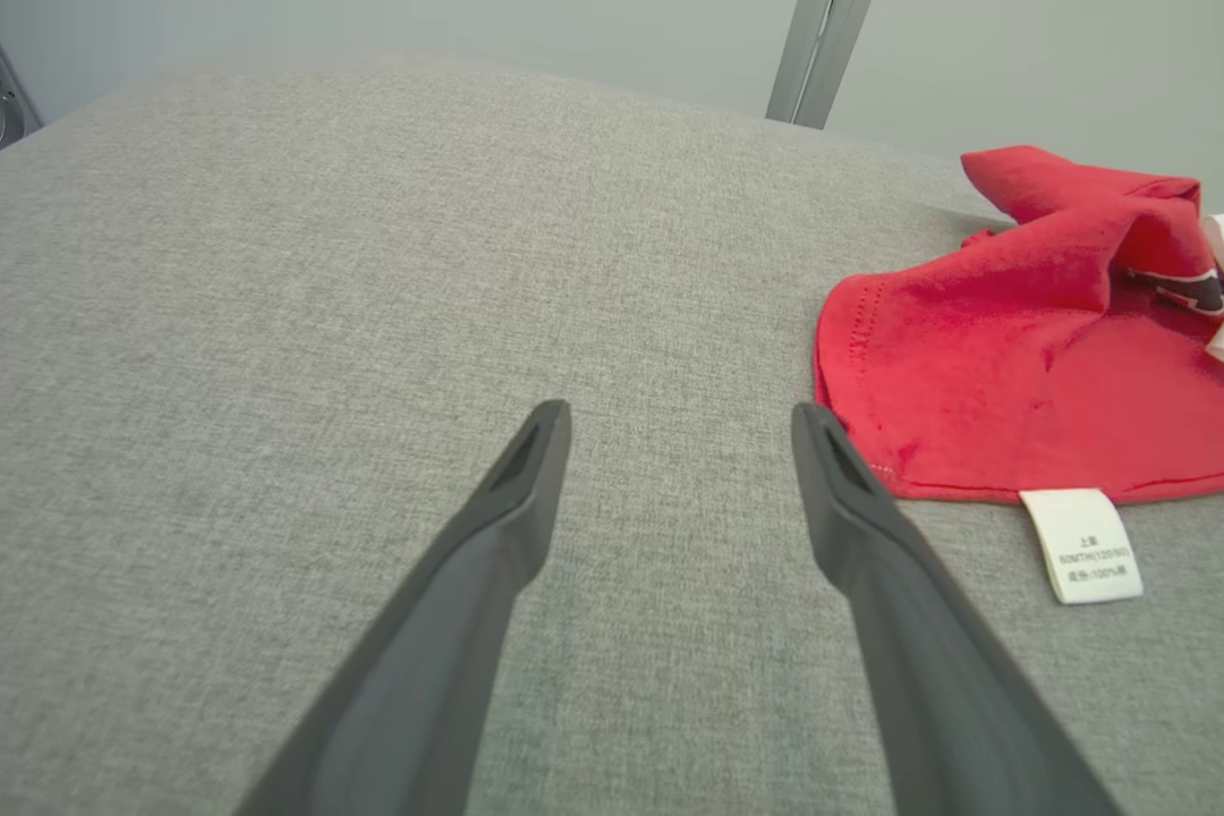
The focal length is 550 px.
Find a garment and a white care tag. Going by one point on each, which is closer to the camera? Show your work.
Garment: pixel (1019, 375), depth ≈ 17.9 cm
White care tag: pixel (1095, 574), depth ≈ 14.6 cm
Compare the depths: 14.6 < 17.9
Closer: white care tag
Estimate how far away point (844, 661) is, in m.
0.13
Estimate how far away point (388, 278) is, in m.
0.18
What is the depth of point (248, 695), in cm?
10.5
